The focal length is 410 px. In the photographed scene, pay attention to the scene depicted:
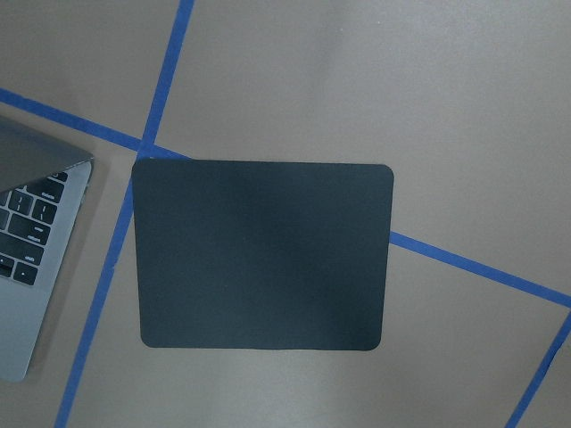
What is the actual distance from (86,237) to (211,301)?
11.5cm

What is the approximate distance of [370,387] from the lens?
0.375m

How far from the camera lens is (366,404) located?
1.243 ft

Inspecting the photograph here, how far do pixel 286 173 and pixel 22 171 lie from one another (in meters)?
0.180

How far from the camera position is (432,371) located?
14.69 inches

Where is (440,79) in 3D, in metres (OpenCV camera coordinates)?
(0.119, -0.103, 0.317)

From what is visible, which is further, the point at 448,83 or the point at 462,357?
the point at 462,357

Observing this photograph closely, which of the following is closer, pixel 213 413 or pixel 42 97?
pixel 42 97

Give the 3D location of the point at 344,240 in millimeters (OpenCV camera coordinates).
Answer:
(49, 23, 344)

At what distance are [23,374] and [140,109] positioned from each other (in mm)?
253

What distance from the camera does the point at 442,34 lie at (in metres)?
0.310

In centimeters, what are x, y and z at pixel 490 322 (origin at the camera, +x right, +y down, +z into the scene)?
(18.1, 9.7, 36.4)

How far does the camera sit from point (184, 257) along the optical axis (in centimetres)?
34.4

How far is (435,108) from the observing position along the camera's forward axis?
322 mm

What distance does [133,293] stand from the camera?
351mm

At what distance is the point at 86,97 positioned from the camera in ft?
1.034

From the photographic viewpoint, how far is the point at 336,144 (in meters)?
0.327

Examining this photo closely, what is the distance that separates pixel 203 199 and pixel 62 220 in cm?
11.3

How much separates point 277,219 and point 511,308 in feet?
0.725

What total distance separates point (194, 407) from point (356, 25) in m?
0.354
